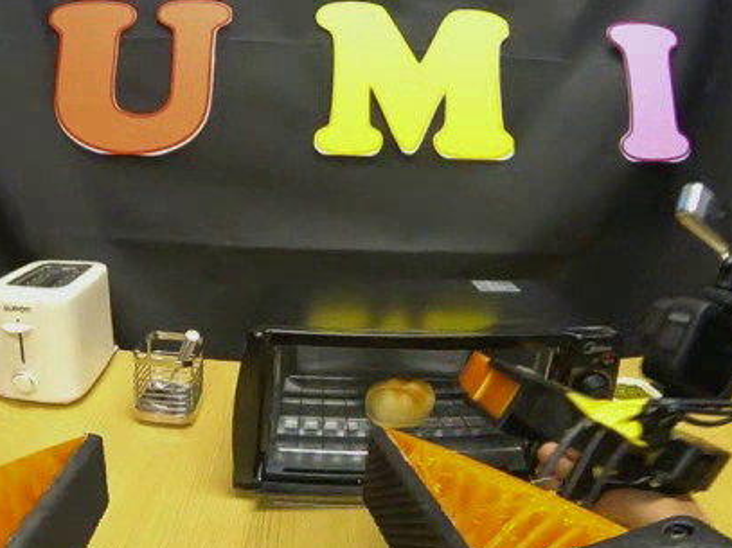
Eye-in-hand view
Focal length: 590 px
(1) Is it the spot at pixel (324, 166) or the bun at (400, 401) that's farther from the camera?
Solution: spot at pixel (324, 166)
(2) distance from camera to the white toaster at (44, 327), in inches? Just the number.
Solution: 21.4
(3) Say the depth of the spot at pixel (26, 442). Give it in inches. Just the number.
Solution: 18.8
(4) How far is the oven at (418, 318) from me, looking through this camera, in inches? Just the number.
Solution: 19.2
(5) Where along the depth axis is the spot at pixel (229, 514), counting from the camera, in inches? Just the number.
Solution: 17.2
